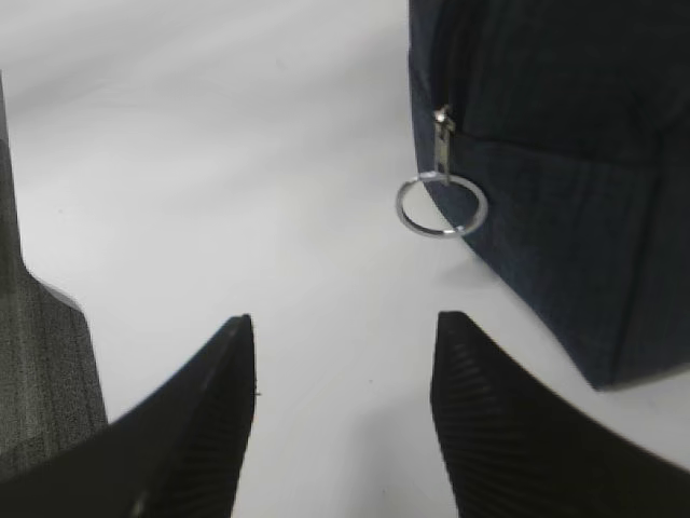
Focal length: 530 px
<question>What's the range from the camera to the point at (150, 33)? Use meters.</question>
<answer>0.44 m</answer>
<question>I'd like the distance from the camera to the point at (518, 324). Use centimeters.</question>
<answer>20 cm</answer>
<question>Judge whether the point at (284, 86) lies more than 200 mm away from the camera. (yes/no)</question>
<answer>yes</answer>
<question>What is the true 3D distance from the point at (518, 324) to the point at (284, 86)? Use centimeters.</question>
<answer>23 cm</answer>
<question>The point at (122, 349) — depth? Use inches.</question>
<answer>9 in</answer>
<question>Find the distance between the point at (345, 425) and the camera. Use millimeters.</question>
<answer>188 mm</answer>
